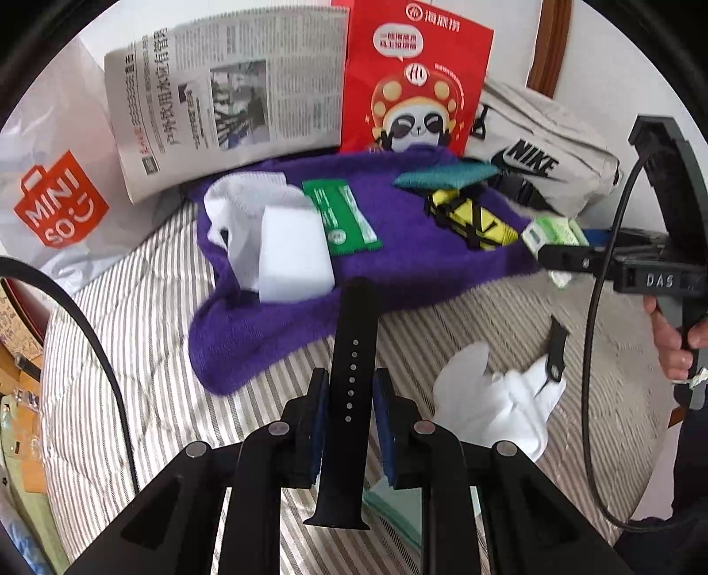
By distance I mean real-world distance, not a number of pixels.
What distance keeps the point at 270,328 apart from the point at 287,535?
13.5 cm

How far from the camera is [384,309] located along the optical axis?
210 millimetres

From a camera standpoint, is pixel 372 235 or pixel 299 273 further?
pixel 372 235

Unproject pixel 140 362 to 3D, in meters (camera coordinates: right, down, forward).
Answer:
(-0.174, 0.046, 0.174)

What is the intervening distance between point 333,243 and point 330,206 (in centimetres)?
5.7

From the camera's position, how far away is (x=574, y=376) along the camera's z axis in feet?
0.629

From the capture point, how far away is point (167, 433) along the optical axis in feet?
0.481

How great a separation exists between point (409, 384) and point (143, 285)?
10.50 inches

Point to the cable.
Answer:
(587, 354)

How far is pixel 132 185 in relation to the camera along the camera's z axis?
16.5 cm

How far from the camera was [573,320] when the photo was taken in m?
0.233

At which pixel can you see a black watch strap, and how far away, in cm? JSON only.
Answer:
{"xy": [350, 381], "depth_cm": 12.5}

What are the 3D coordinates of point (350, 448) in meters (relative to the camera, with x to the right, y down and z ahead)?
(0.000, 0.062, 0.108)

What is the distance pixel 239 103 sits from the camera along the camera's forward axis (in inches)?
8.48

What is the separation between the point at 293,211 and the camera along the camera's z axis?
8.57 inches

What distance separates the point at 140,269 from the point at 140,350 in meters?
0.105

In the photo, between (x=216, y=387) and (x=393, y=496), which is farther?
(x=216, y=387)

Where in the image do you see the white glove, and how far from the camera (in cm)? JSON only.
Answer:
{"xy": [496, 407], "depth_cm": 15.9}

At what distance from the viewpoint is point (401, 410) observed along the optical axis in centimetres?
8.9

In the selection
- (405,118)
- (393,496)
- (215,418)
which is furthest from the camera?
(405,118)

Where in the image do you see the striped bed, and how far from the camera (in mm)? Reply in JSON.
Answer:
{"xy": [133, 354], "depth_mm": 176}
